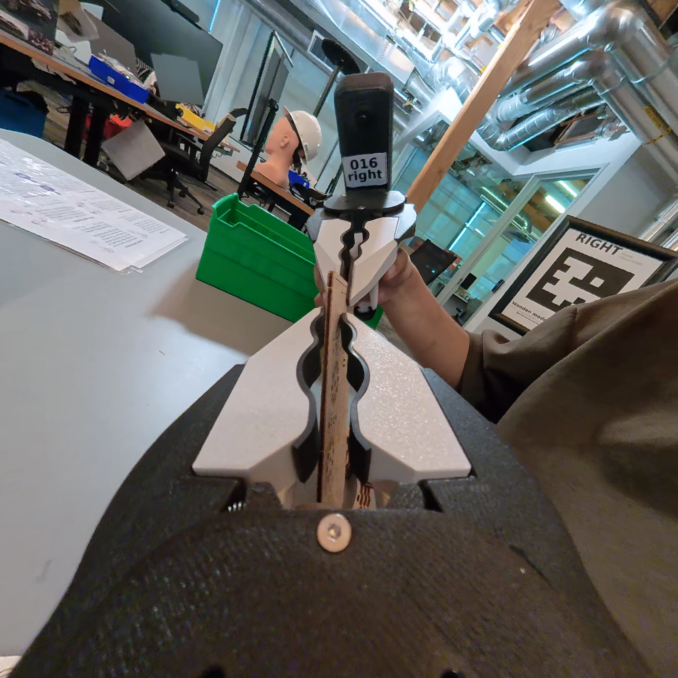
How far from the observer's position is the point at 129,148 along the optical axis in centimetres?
245.9

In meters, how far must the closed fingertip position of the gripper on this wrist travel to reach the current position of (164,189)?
3.945

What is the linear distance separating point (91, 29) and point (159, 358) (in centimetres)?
283.3

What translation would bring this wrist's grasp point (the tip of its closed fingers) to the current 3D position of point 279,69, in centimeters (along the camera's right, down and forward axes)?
(-21.1, -94.9, 86.3)

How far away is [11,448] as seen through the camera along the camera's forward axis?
5.77 inches

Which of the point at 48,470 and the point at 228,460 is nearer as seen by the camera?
the point at 228,460

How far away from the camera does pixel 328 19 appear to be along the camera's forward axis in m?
3.850

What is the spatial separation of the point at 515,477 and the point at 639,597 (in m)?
0.235

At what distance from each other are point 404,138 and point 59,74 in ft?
15.640

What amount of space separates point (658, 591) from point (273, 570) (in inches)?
10.85

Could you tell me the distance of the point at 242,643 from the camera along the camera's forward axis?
1.53 inches

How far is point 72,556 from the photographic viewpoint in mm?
128

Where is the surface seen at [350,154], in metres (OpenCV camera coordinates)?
(0.010, -0.161, 0.247)

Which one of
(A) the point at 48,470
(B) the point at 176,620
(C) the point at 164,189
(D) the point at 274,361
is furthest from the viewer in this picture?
(C) the point at 164,189

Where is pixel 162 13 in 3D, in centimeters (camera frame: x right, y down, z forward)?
(-257.2, -475.4, 415.5)

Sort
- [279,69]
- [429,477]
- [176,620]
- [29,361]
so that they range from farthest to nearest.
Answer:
[279,69] → [29,361] → [429,477] → [176,620]

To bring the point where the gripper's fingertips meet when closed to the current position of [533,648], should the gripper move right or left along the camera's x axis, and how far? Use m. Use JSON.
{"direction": "right", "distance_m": 0.026}

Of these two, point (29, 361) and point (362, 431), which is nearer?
point (362, 431)

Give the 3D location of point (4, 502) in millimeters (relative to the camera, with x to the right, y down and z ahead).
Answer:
(-153, 75, 130)

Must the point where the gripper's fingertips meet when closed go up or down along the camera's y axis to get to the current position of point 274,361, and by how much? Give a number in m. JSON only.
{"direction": "down", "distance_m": 0.022}

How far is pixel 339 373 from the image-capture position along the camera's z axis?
0.455ft

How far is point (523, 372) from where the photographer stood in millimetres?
364

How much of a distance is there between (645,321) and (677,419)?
3.99 inches

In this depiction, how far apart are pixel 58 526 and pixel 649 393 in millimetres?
427

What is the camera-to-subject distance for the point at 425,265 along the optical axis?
236.7 centimetres

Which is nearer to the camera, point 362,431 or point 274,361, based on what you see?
point 362,431

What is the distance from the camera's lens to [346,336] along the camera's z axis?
124mm
